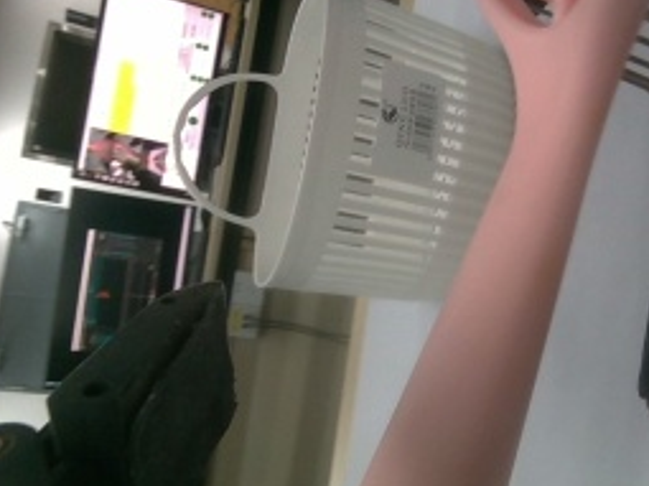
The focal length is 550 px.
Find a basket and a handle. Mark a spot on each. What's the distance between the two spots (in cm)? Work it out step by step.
Basket: at (390, 85), depth ≈ 23.5 cm
Handle: at (217, 82), depth ≈ 31.6 cm
Offset in the image plane ≈ 10.2 cm
Depth offset = 31.6 − 23.5 = 8.1 cm
Straight-line distance = √(offset in the image plane² + depth offset²) = √(10.2² + 8.1²) = 13.0 cm
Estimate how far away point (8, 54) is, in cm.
379.7
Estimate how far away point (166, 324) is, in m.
0.080
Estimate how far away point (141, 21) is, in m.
1.637
